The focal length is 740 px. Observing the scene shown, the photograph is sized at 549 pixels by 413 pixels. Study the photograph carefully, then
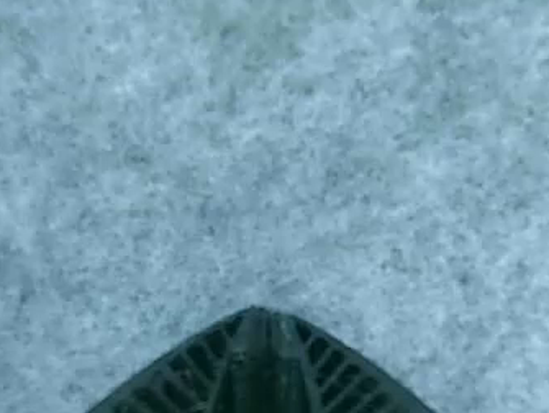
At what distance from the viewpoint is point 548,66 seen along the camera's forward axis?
0.357 feet

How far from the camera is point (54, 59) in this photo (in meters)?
0.12

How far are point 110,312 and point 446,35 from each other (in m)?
0.07

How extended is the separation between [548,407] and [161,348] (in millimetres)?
62

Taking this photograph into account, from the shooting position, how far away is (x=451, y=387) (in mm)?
116

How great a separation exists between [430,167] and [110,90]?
52 millimetres

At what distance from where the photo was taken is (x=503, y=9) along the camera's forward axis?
0.357 ft

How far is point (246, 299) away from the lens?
4.71 inches

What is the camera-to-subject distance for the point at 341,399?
0.10 meters

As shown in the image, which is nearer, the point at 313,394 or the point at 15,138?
the point at 313,394

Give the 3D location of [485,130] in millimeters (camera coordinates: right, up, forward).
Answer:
(32, 12, 112)

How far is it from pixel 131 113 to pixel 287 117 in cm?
2.5

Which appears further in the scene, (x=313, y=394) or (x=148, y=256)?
(x=148, y=256)

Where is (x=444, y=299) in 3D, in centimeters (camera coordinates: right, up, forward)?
(2.7, -1.5, 11.5)

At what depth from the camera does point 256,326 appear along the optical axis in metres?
0.11

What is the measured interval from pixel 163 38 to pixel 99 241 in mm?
34

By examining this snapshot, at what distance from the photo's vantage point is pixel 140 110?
0.12 metres

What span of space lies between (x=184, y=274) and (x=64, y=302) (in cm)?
2.1

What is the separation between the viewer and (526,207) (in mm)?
112

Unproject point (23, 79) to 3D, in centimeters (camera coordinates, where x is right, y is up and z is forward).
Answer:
(-4.0, 2.0, 12.1)
